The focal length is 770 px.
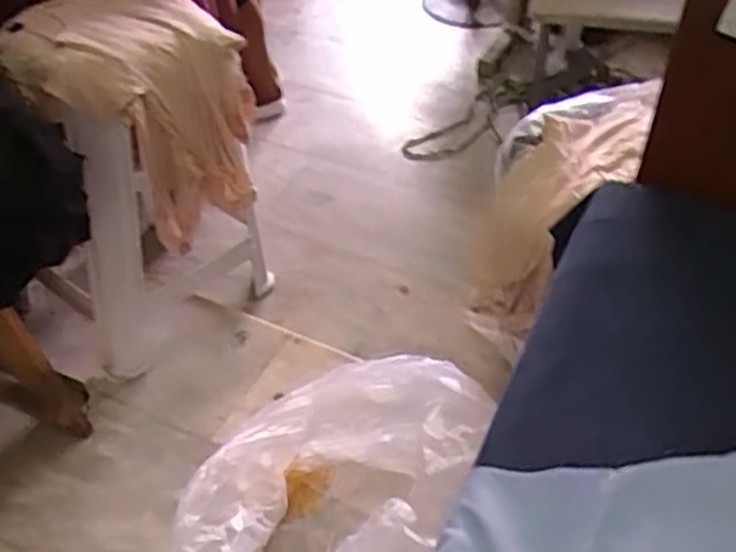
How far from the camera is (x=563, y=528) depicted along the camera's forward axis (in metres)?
0.45

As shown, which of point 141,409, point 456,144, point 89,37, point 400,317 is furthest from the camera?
point 456,144

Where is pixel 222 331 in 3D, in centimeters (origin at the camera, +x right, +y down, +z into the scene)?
(-31.2, 11.9, 169.4)

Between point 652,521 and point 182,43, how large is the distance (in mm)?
1294

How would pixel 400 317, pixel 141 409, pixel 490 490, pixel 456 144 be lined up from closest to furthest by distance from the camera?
1. pixel 490 490
2. pixel 141 409
3. pixel 400 317
4. pixel 456 144

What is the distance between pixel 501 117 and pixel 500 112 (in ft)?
0.06

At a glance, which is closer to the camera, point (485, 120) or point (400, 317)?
point (400, 317)

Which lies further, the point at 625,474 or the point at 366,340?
the point at 366,340

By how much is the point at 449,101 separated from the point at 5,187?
4.942 feet

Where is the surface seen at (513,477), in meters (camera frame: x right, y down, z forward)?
(0.089, 0.122, 0.471)

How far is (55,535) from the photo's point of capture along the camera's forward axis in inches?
52.91

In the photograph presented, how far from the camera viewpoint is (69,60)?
1385 mm

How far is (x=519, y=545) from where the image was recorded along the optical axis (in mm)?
443

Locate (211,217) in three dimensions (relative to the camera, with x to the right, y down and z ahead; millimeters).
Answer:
(-396, -149, 1986)

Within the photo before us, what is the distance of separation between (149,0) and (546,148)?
750mm

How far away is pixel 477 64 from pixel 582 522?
2.08m

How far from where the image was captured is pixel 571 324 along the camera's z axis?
0.54 m

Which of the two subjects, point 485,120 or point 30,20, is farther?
point 485,120

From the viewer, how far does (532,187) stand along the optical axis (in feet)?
3.72

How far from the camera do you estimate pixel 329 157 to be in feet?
7.24

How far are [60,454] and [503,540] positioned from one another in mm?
1249

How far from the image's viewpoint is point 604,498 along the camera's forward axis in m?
0.46

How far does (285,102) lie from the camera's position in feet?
7.59
